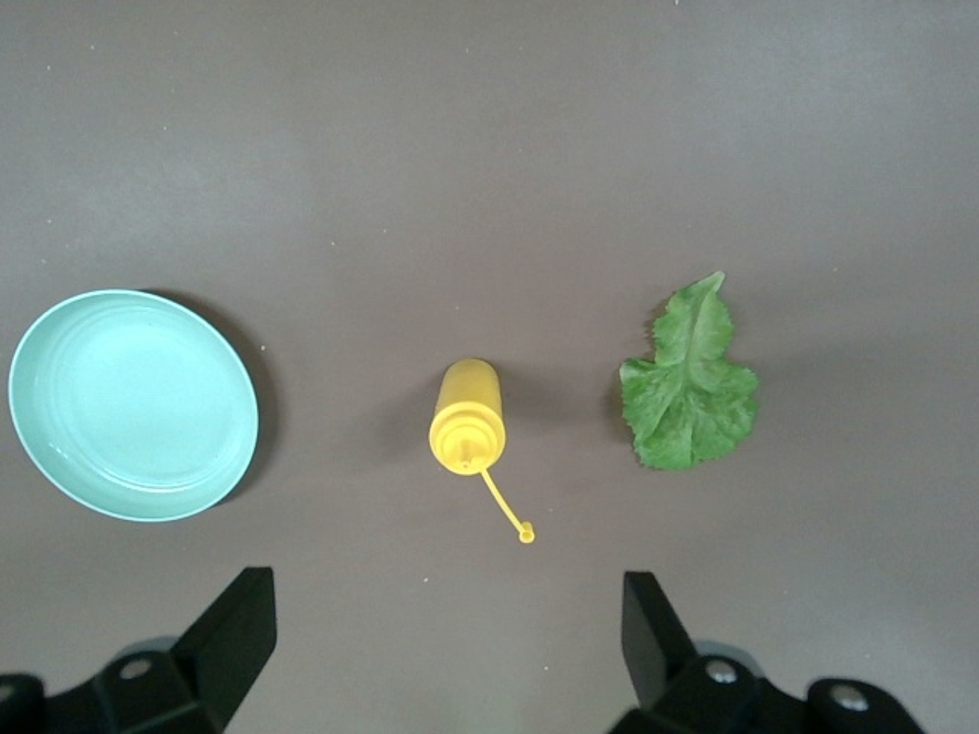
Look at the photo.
Q1. I'm about to grab the mint-green plate. How wide is it? Give it in cm. Round it. Spell it out.
A1. Twenty centimetres

Q2. Of the yellow squeeze bottle and the leaf, which has the smaller depth?
A2. The yellow squeeze bottle

Q3. For the log: distance between the leaf near (x=689, y=404) and the yellow squeeze bottle near (x=467, y=435)? Give it in cm. Round it. Spell it out.
A3. Twenty-three centimetres

